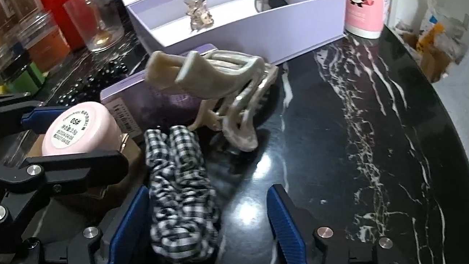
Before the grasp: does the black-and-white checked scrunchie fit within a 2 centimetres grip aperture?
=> no
